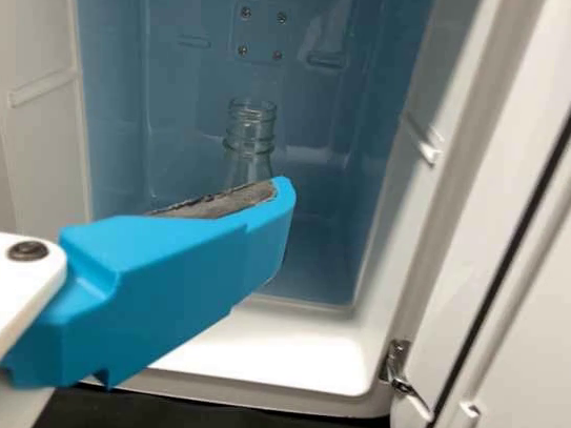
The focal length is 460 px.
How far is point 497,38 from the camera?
20.0 centimetres

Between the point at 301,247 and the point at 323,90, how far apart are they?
0.144 meters

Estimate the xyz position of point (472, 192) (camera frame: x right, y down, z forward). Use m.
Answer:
(0.089, -0.010, 0.223)

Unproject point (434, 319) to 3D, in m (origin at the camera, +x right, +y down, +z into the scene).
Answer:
(0.083, 0.059, 0.260)

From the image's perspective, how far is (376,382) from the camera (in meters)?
0.301

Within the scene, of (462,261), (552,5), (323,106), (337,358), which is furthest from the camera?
(323,106)

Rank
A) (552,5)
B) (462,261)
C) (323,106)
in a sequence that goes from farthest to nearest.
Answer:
(323,106), (462,261), (552,5)

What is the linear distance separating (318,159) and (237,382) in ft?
0.731

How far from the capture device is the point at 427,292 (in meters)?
0.268

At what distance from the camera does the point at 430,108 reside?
25.3 cm

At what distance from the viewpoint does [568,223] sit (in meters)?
0.185

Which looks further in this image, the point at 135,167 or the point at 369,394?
the point at 135,167

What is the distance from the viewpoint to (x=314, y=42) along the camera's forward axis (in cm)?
39.8

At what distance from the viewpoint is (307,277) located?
0.388 meters

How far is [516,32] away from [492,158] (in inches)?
2.08

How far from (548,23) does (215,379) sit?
26.2 centimetres

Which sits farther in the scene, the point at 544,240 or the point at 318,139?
the point at 318,139

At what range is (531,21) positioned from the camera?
19.3 cm

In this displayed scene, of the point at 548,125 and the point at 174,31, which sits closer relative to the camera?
the point at 548,125

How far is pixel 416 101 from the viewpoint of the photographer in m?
0.273

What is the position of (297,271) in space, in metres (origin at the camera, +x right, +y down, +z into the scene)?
(0.010, 0.050, 0.393)

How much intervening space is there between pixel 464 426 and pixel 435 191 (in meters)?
0.125

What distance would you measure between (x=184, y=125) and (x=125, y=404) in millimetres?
251
